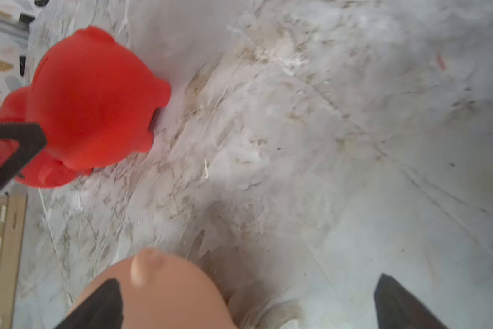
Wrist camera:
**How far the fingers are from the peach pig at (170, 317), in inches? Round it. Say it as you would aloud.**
Three inches

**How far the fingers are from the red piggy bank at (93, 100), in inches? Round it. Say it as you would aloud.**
Eight inches

